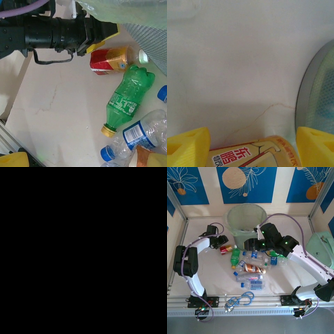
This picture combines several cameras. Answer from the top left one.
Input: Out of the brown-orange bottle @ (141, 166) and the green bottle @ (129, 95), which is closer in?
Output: That would be the brown-orange bottle.
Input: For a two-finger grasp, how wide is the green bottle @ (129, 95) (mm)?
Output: I'd estimate 59 millimetres.
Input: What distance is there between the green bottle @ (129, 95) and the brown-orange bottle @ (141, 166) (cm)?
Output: Straight line: 13.5 centimetres.
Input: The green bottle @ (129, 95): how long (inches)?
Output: Around 5.9 inches, longest side.
